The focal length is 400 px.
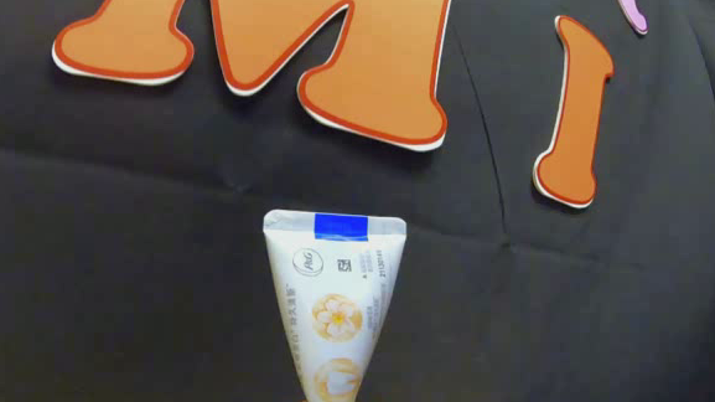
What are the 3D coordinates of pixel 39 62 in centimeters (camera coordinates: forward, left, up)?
(24.9, 27.8, 14.9)

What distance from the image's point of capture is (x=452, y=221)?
44.5cm

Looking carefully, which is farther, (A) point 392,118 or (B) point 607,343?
(B) point 607,343

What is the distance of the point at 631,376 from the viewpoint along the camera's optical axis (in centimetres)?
70.5

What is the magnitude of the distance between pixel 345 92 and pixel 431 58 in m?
0.12

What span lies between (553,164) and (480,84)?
0.561 feet

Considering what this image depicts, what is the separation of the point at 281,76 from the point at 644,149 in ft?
2.40

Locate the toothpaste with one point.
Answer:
(333, 310)

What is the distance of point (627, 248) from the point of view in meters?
0.63

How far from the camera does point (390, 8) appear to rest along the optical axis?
15.27 inches

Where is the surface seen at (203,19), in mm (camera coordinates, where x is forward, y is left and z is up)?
(312, 137, 193)

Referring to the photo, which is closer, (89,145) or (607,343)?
(89,145)

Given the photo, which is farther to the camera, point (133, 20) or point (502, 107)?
point (502, 107)

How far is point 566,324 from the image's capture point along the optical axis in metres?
0.57

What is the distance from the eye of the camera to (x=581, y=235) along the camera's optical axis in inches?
22.07

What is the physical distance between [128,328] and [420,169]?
345 mm

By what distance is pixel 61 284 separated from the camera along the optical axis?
0.27 metres

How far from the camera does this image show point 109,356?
0.29m
